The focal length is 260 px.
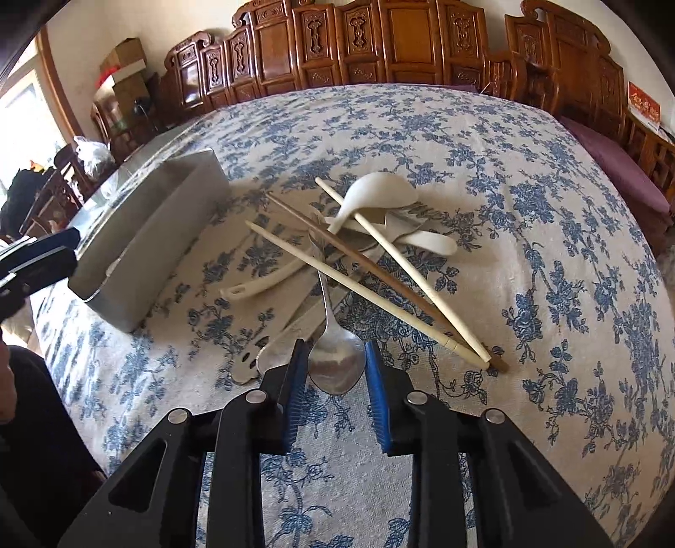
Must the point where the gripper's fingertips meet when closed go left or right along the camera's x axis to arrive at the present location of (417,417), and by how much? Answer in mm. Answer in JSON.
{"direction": "right", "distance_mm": 24}

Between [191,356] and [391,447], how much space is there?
0.481 ft

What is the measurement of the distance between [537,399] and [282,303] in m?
0.17

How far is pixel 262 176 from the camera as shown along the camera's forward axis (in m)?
0.28

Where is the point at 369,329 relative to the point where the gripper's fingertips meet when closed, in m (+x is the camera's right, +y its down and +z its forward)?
(0.018, -0.011, 0.017)

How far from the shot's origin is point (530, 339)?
0.12 meters

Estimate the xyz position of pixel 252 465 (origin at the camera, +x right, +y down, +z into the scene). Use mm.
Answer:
(-21, 46, 52)

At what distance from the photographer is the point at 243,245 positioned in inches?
8.20

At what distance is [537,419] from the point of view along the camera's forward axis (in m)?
0.09

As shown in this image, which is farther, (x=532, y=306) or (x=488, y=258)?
(x=488, y=258)

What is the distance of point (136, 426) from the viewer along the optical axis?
12.5 centimetres

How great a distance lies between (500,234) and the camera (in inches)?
6.72

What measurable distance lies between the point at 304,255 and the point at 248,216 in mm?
97

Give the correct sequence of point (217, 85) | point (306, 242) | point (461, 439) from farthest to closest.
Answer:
point (217, 85)
point (306, 242)
point (461, 439)

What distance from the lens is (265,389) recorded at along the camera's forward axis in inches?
3.33

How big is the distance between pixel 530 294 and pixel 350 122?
340 millimetres

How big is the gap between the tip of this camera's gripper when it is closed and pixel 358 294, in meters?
0.04

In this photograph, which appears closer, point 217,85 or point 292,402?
point 292,402

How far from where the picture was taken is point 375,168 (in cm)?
24.5

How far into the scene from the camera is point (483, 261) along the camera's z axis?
160 mm

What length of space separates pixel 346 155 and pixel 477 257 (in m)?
0.19

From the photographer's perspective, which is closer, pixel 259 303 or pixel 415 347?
pixel 415 347

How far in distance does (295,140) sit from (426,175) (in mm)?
201

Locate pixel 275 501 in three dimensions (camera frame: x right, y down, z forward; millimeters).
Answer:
(-31, 112, 96)

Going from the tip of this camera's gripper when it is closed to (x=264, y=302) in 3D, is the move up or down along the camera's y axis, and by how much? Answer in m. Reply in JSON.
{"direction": "up", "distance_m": 0.024}

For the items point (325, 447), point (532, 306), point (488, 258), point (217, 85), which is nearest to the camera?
point (325, 447)

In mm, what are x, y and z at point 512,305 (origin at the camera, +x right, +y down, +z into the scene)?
(111, 13, 137)
